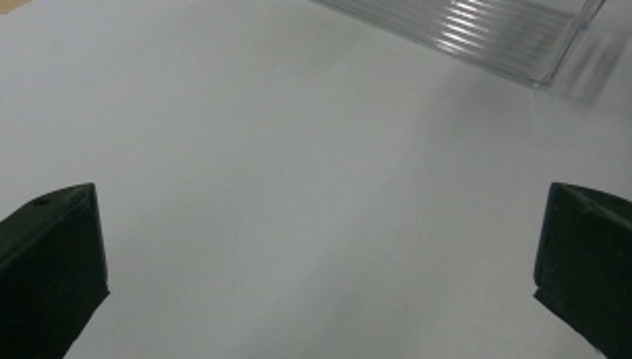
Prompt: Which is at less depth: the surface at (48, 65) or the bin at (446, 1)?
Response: The surface at (48, 65)

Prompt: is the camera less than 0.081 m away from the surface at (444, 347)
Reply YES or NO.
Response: NO

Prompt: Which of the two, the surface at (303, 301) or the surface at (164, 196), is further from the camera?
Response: The surface at (164, 196)

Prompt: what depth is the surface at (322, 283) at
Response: 0.198 m

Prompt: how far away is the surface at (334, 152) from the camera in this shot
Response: 0.246 m

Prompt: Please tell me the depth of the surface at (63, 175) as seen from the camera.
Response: 0.225 m

